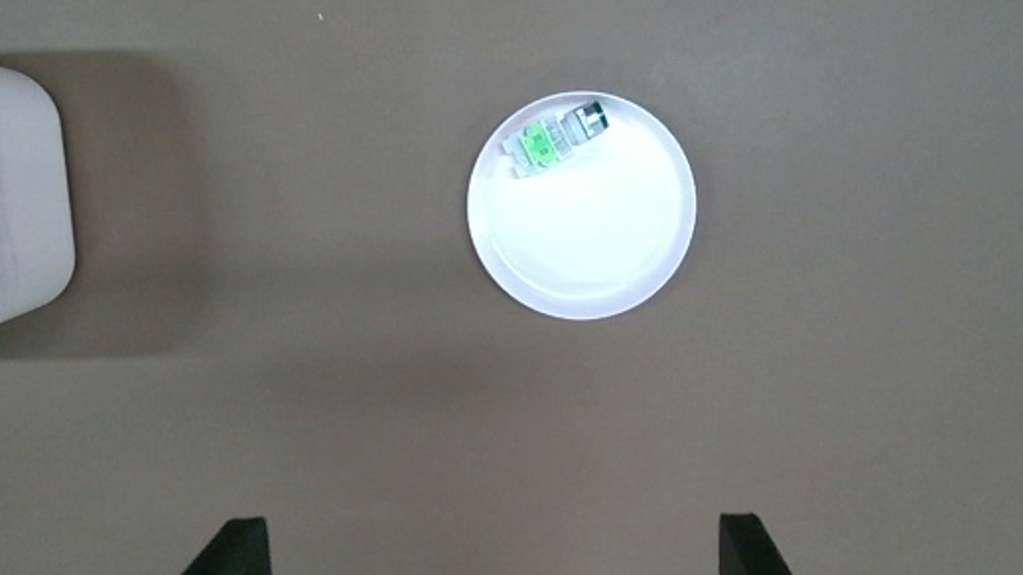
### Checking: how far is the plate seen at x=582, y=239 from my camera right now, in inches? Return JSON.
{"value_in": 25}

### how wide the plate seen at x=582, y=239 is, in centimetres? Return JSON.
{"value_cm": 18}

